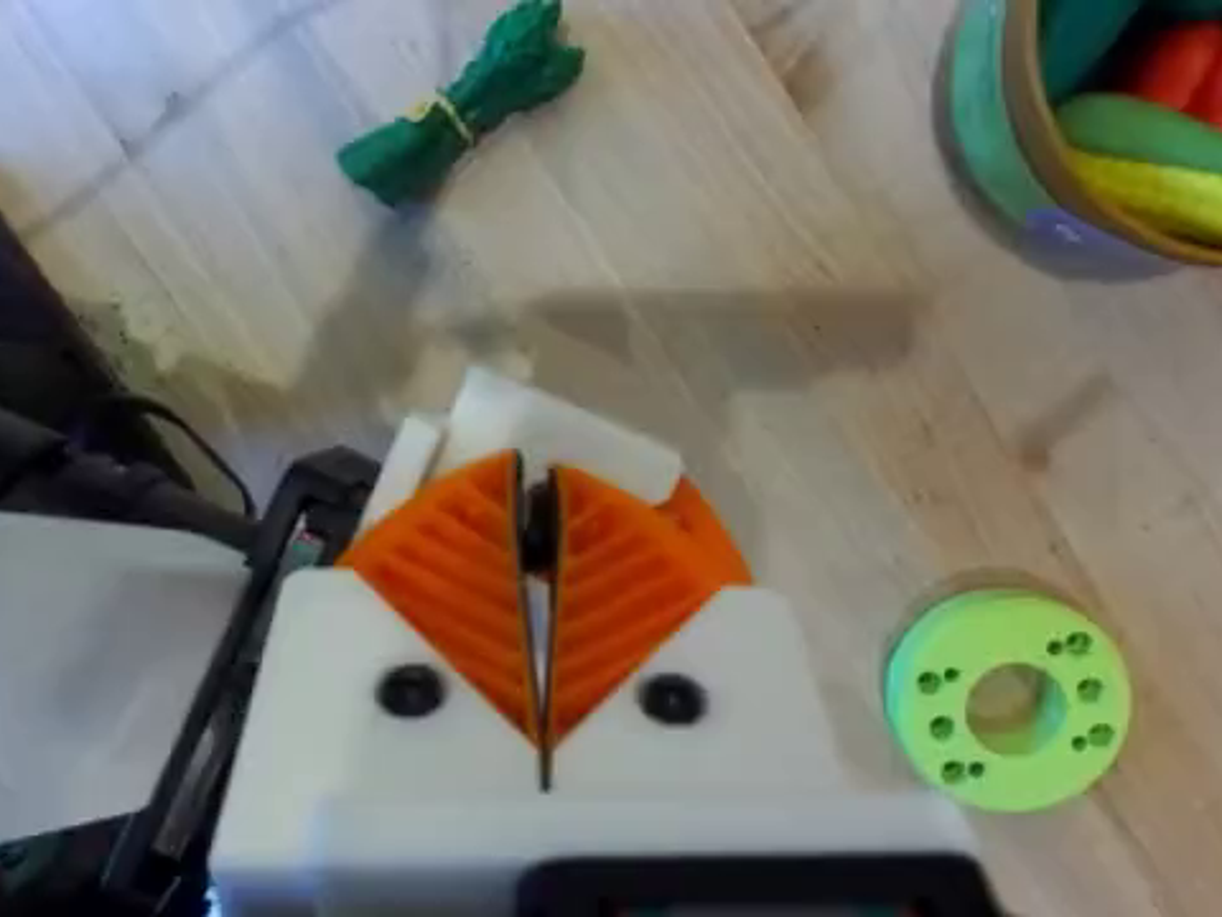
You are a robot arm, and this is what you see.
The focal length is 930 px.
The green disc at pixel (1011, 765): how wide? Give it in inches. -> About 3.6 inches.
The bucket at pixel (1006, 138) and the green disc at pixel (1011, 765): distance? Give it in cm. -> The distance is about 23.9 centimeters.
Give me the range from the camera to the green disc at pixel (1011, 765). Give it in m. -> That's 0.366 meters.
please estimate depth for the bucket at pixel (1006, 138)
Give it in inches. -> 11.3 inches.
